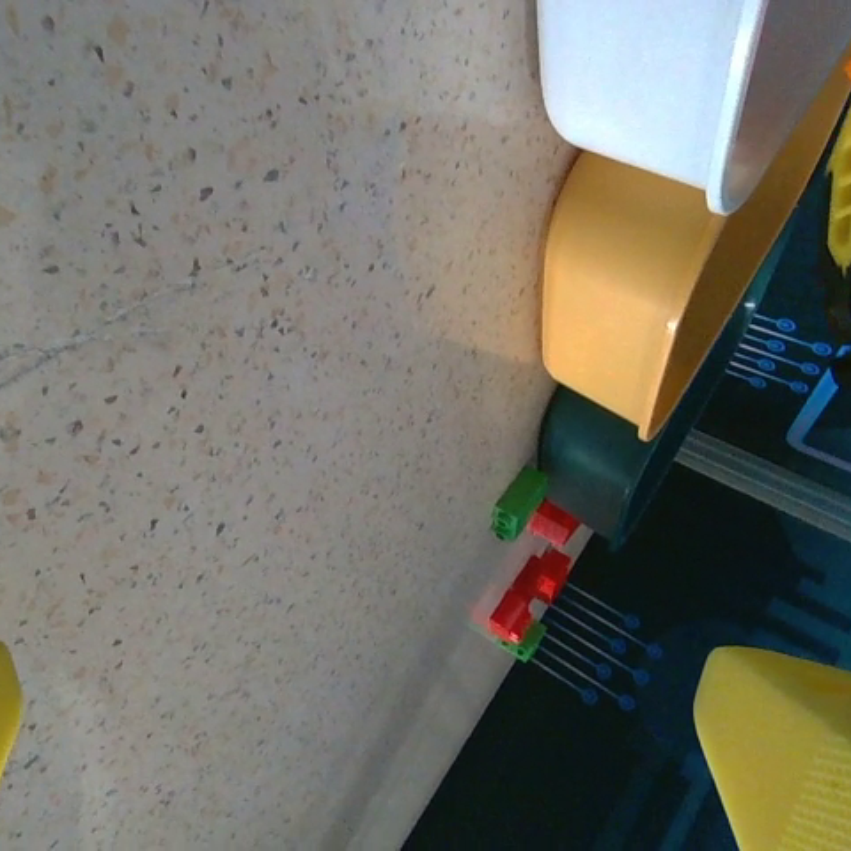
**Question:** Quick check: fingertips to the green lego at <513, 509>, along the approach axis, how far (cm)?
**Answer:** 28.8 cm forward.

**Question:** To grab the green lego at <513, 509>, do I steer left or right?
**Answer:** Pretty sure it's right.

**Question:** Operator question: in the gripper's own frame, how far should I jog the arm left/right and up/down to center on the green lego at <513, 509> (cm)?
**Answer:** Go 9.6 cm right and 16.6 cm down.

